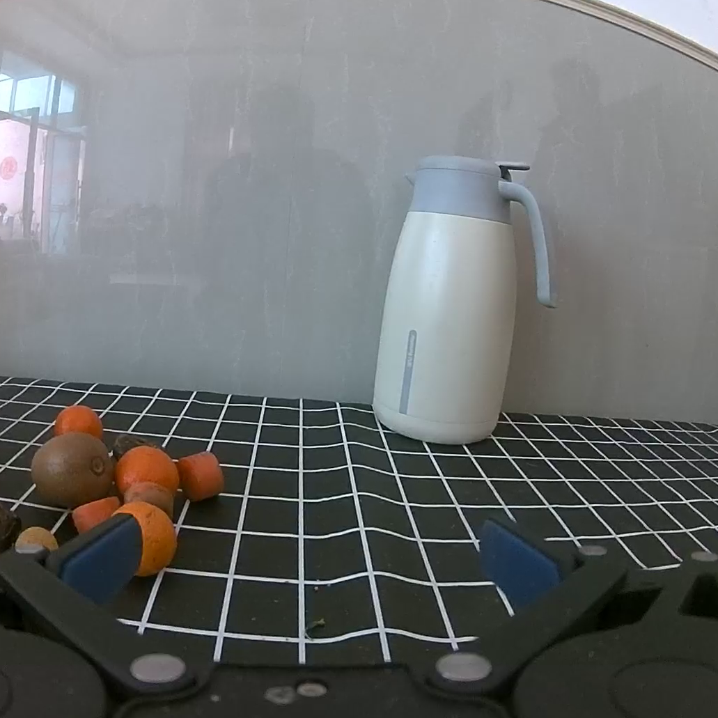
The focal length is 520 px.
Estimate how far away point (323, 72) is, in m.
0.49
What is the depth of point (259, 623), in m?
0.24
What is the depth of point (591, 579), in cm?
7.5
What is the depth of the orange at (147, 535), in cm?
27.0
